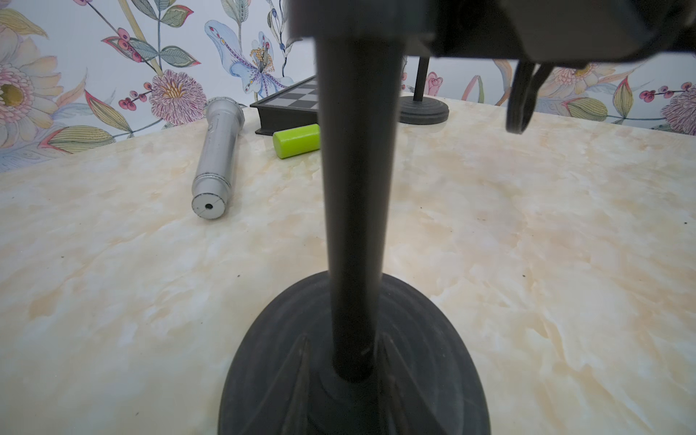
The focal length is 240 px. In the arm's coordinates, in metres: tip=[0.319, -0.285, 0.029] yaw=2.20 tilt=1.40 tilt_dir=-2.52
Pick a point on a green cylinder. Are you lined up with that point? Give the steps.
Green cylinder: at (298, 140)
Spot straight below the gripper: (344, 389)
Gap right in the image ≈ -0.056 m
Gap up in the image ≈ 0.245 m
Image right, in the arm's axes = (cos(yaw), sin(yaw)) = (cos(2.20), sin(2.20)) = (-0.589, 0.808)
Image up, in the arm's axes = (-sin(yaw), cos(yaw)) = (-0.808, -0.589)
Move = gap right * image right + gap up * image up = -0.056 * (-0.589, 0.808) + 0.245 * (-0.808, -0.589) = (-0.165, -0.190) m
Target = tip + move = (0.319, -0.285) + (-0.165, -0.190) = (0.154, -0.475) m
Distance to move = sqrt((-0.165)^2 + (-0.190)^2) = 0.252 m
Lined up (within 0.02 m)? 0.252 >= 0.02, so no
